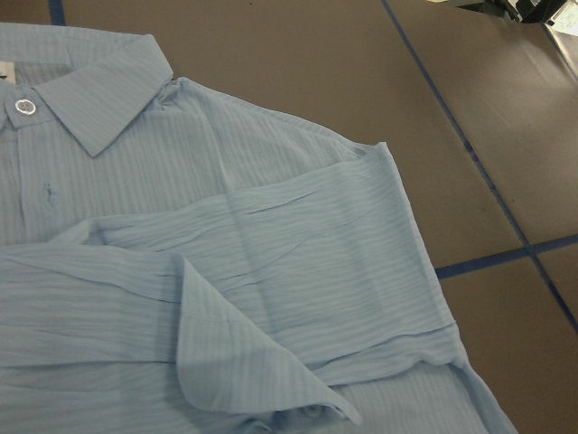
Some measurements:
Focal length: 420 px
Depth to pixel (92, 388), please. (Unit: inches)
8.3 inches.
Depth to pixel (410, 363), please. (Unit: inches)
11.7 inches.
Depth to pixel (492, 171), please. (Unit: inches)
18.6 inches.
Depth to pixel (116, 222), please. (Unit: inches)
10.3 inches.
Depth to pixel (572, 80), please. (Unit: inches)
28.1 inches.
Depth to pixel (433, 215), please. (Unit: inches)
15.5 inches.
